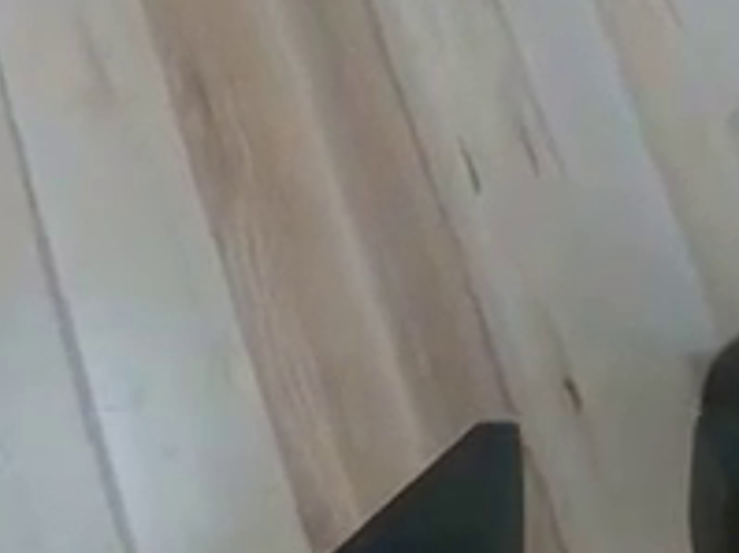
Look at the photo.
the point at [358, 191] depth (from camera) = 36.7 cm
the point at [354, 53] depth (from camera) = 38.3 cm
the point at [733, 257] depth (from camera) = 43.5 cm
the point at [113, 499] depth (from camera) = 30.2 cm
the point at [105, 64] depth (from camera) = 34.1 cm
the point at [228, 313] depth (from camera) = 33.3 cm
